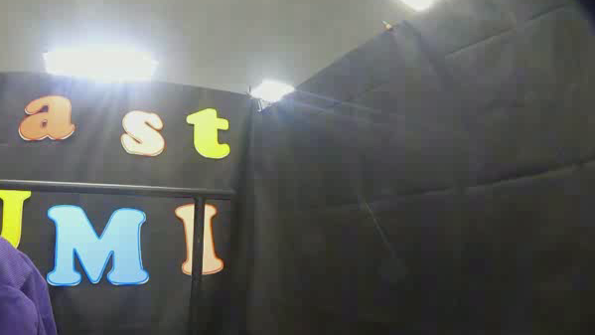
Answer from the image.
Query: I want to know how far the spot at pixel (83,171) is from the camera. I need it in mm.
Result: 932 mm
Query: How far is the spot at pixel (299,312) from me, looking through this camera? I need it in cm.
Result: 89.0 cm
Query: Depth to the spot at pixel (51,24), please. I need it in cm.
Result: 166.6 cm
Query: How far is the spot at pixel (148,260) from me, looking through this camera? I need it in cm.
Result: 92.6 cm
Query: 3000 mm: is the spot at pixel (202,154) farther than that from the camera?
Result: nope
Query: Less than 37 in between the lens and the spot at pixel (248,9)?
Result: nope
